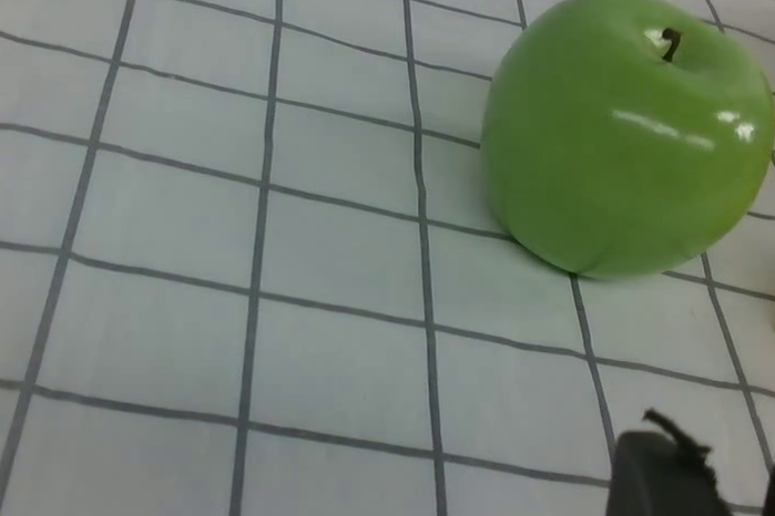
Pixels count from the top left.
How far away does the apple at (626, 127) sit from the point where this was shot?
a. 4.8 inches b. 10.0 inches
b

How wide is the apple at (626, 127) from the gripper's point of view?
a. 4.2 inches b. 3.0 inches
b

